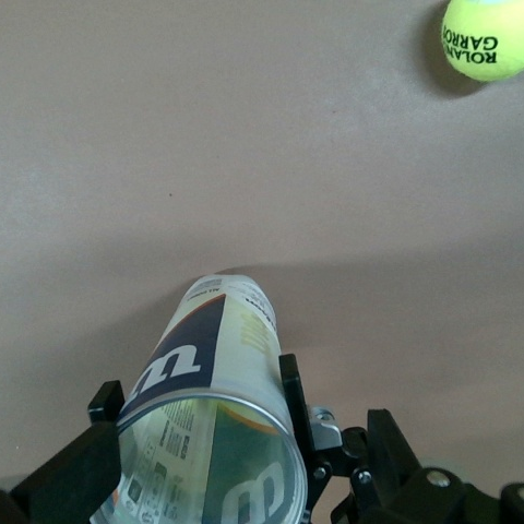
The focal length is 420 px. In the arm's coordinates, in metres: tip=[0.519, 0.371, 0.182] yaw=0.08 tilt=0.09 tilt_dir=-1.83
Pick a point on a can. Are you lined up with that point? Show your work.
Can: at (212, 426)
Spot straight below the gripper: (261, 298)
Offset right in the image ≈ -0.019 m
Offset up in the image ≈ -0.026 m
Image right, in the arm's axes = (cos(yaw), sin(yaw)) = (cos(0.08), sin(0.08)) = (0.997, 0.080)
Image up, in the arm's axes = (-sin(yaw), cos(yaw)) = (-0.080, 0.997)
Move = offset right · image right + offset up · image up = -0.019 · (0.997, 0.080) + (-0.026) · (-0.080, 0.997) = (-0.017, -0.027) m
New position = tip + move = (0.519, 0.371) + (-0.017, -0.027) = (0.502, 0.344) m
Distance to move = √((-0.017)² + (-0.027)²) = 0.032 m
Lined up (within 0.02 m)? 0.032 ≥ 0.02, so no
